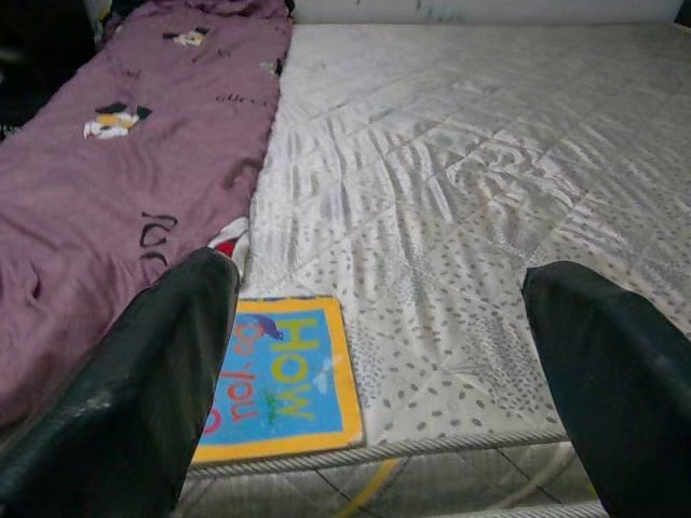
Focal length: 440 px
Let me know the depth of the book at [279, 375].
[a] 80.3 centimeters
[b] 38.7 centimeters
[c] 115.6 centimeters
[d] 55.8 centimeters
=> b
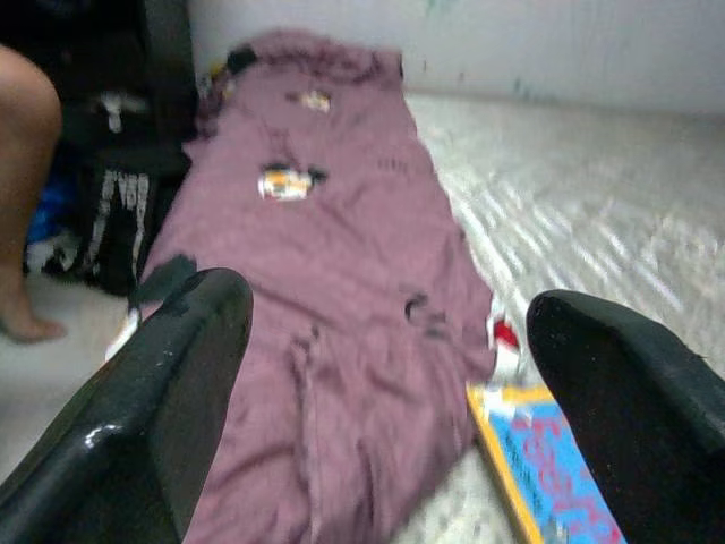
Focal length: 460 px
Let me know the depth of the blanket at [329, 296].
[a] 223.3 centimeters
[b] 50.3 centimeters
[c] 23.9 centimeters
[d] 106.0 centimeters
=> b
